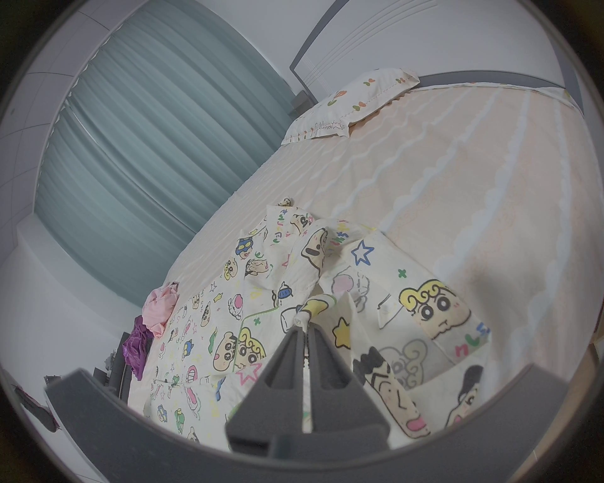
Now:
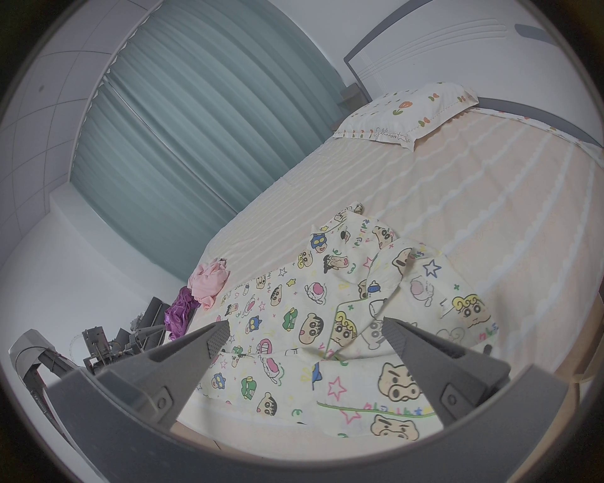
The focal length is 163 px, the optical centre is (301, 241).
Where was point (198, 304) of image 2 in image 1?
[151, 333]
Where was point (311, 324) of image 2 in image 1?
[227, 346]
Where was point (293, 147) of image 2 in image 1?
[250, 164]
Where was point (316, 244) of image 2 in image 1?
[240, 249]
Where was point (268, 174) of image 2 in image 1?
[227, 193]
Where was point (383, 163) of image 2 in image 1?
[319, 154]
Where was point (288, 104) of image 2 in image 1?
[239, 118]
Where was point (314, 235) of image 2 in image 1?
[240, 240]
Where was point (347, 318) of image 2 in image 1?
[252, 337]
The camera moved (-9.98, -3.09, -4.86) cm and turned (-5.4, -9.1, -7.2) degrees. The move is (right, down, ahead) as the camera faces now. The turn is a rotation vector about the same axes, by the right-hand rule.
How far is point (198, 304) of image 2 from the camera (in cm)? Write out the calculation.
Match in image 1: (151, 333)
Lens distortion: too large to triangulate
Estimated depth: about 68.2 cm
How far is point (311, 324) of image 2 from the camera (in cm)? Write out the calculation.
Match in image 1: (227, 346)
Lens distortion: too large to triangulate
Estimated depth: about 25.5 cm
